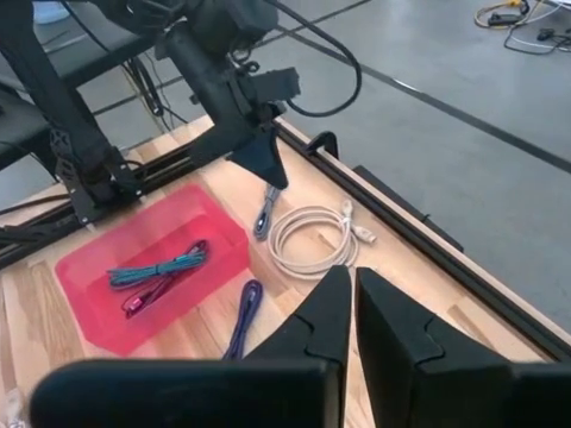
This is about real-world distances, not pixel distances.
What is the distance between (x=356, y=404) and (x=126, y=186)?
57.6 cm

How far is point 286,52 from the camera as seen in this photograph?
3.325 meters

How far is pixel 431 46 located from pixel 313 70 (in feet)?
3.122

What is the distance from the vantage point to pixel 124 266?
68.1cm

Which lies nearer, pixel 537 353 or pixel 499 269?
pixel 537 353

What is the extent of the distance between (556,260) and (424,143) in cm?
95.2

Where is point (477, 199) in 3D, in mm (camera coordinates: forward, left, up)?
(1792, -925, 71)

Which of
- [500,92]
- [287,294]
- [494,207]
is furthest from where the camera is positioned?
[500,92]

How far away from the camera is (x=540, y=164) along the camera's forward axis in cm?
187.7

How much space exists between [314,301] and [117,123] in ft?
10.447

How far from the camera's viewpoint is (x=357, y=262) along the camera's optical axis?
0.606m

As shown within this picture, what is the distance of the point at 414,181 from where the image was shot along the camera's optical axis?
6.419 ft

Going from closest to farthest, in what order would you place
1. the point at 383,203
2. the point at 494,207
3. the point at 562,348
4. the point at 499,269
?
the point at 562,348 → the point at 383,203 → the point at 499,269 → the point at 494,207

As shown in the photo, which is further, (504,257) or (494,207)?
(494,207)

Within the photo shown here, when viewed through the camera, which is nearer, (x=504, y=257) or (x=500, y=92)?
(x=504, y=257)

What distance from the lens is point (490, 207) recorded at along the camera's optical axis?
1742 mm

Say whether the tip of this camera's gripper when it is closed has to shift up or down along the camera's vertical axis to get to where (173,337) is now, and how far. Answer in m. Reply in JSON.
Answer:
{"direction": "down", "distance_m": 0.160}

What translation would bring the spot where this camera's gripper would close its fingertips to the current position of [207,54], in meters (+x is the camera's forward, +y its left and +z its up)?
(0.313, 0.101, 0.190)

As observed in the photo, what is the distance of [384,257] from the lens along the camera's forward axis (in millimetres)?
601

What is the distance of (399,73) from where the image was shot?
2764mm

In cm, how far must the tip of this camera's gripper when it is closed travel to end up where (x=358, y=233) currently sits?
54.1

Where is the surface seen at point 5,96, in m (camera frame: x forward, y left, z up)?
(1.068, 0.732, 0.307)

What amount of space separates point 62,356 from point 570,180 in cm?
210.7

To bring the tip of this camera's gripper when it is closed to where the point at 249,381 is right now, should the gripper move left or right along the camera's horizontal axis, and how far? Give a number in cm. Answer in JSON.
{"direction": "left", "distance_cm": 2.2}

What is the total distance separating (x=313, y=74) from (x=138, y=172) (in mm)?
2429

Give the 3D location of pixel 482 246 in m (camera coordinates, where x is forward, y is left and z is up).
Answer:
(1.605, -0.850, -0.141)

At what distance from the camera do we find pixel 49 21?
4.091 feet
